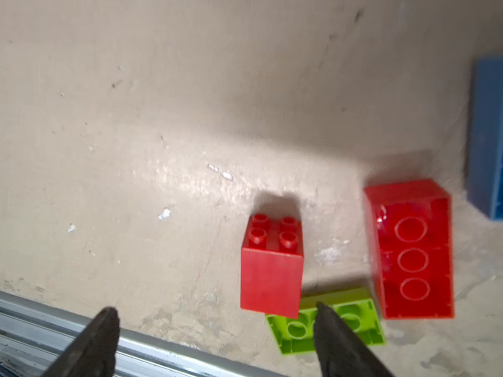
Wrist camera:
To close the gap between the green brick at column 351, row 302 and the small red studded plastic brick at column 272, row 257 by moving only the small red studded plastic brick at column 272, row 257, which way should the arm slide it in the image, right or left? right
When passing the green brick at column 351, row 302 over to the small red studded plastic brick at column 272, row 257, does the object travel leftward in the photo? yes
